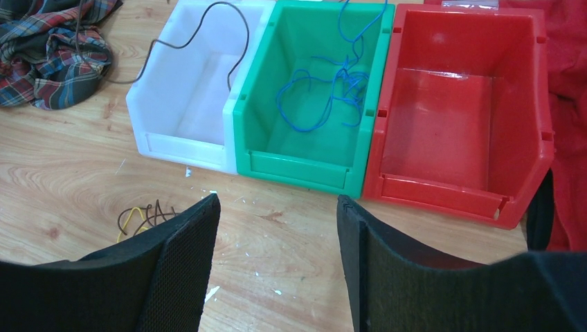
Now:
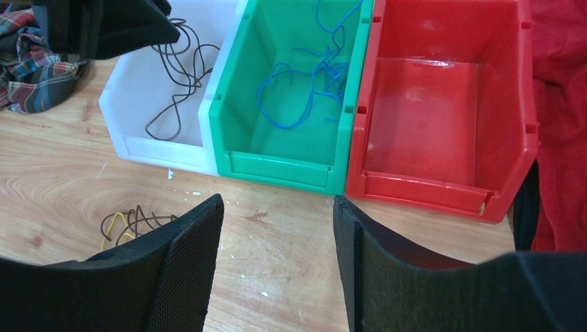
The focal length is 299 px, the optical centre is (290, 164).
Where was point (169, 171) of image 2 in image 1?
[187, 169]
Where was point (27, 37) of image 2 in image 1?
[56, 37]
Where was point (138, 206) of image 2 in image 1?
[156, 201]
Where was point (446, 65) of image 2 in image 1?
[461, 77]
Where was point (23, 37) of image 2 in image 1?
[53, 37]
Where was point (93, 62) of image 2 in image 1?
[117, 63]
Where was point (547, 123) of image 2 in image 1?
[560, 135]
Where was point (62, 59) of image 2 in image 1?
[88, 59]
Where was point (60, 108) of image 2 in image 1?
[82, 105]
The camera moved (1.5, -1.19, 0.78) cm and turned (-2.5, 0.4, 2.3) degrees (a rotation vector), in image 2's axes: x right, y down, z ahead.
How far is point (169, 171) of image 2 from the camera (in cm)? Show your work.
Match in image 1: (187, 169)
Lens distortion: small
Corrected for the turn = (187, 169) rotated by (2.5, -0.4, -2.3) degrees = (185, 160)
Parallax in x = 185 - 169 = 16 px
Pixels from centre = 185 - 290 = -105 px
Depth = (focal length * move right - pixels from centre * move ahead) / parallax = (299 * 1.5 - (-105) * 0.78) / 16 = (448.5 - (-81.9)) / 16 = 530.4 / 16 = 33.1 cm
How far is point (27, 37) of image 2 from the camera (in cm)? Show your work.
Match in image 1: (56, 37)
Lens distortion: small
Corrected for the turn = (56, 37) rotated by (2.5, -0.4, -2.3) degrees = (43, 30)
Parallax in x = 43 - 27 = 16 px
Pixels from centre = 43 - 290 = -247 px
Depth = (focal length * move right - pixels from centre * move ahead) / parallax = (299 * 1.5 - (-247) * 0.78) / 16 = (448.5 - (-192.66)) / 16 = 641.16 / 16 = 40.1 cm
